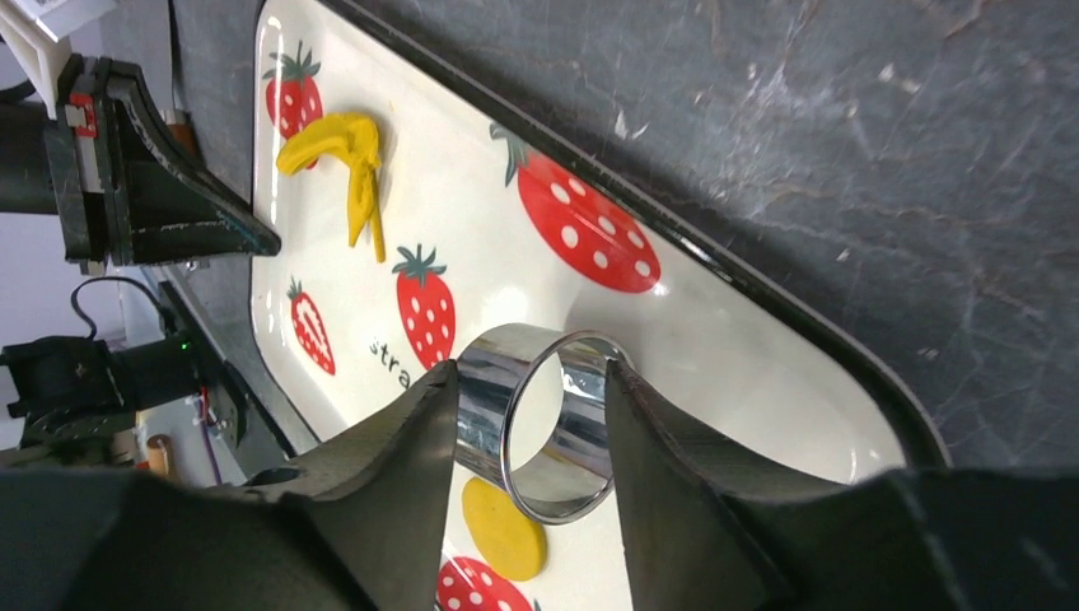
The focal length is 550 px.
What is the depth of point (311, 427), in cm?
37.1
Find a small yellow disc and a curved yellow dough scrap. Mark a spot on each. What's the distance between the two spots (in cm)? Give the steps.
Small yellow disc: at (507, 535), depth ≈ 25.8 cm
Curved yellow dough scrap: at (339, 134), depth ≈ 25.9 cm
Gap in the image plane ≈ 20.5 cm
Depth gap = 25.9 - 25.8 = 0.1 cm
Straight-line distance = sqrt(gap in the image plane^2 + depth gap^2) = sqrt(20.5^2 + 0.1^2) = 20.5 cm
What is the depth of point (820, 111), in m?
0.135
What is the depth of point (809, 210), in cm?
14.2
